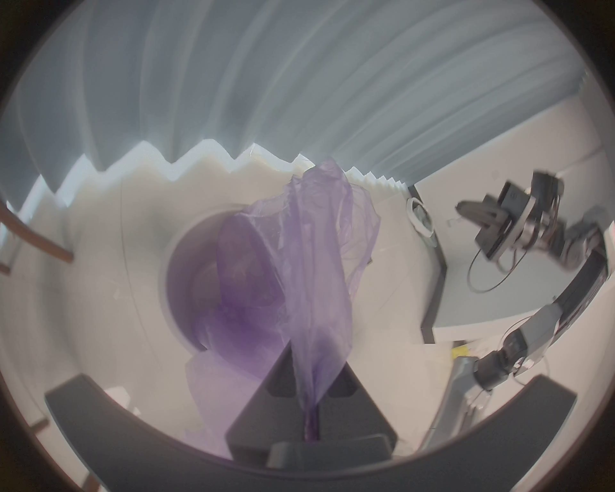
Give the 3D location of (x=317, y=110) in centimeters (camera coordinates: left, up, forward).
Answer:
(-3.0, 42.4, 42.3)

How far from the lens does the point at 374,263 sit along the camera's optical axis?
2.629ft

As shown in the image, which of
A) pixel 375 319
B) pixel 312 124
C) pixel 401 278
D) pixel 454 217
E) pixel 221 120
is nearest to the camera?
pixel 221 120

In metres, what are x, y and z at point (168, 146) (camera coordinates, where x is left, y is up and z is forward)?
(0.354, 0.257, 0.301)

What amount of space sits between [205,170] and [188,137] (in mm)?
121

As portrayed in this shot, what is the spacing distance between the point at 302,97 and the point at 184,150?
384mm

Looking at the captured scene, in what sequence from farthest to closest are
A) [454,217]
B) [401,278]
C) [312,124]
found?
[454,217] > [401,278] > [312,124]

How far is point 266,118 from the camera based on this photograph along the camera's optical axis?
17.67 inches

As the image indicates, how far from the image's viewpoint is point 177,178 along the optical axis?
15.30 inches

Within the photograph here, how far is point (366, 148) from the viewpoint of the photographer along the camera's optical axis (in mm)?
727

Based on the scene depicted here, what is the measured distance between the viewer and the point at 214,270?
15.12 inches

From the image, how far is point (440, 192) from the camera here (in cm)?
142.1

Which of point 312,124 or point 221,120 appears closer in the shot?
point 221,120

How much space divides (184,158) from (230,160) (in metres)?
0.160

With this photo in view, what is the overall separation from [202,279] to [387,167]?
46.42 inches

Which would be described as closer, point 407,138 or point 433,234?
point 407,138

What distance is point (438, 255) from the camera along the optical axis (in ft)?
5.265

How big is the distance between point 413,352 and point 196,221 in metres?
1.211

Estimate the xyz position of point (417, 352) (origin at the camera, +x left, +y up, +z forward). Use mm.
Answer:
(-712, -685, 831)

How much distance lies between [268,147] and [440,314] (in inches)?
56.85

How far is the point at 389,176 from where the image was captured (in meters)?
1.151

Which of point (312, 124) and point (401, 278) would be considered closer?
point (312, 124)

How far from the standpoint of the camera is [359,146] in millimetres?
721
